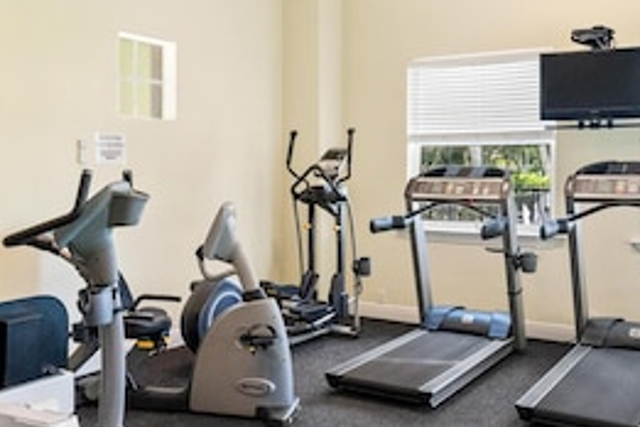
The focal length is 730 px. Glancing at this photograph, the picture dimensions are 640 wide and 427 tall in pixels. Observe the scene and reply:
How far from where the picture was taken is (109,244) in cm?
278

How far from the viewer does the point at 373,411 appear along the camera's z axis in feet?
13.8

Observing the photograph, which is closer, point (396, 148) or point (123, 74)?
point (123, 74)

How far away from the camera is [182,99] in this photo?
18.0 ft

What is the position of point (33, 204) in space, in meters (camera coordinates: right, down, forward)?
(-1.79, -0.05, 4.38)

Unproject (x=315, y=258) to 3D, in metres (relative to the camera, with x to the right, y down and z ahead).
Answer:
(-0.06, 0.38, 6.18)

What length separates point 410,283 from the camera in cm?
646

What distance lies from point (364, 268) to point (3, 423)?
4.41 m

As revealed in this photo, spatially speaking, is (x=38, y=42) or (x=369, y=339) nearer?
(x=38, y=42)

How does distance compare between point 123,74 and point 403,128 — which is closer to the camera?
point 123,74

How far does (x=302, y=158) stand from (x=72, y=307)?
2.64 m

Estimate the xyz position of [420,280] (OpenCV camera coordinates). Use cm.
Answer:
(72, 49, 549)

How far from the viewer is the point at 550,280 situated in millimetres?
5911

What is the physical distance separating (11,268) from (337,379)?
2088 millimetres

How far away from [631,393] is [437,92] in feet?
9.88

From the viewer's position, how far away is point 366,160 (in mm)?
6653

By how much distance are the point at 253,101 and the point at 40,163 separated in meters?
2.25

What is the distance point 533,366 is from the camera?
514cm

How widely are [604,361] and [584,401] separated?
2.59 ft

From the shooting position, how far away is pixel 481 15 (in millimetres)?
6004

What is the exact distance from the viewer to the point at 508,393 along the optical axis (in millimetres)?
4544
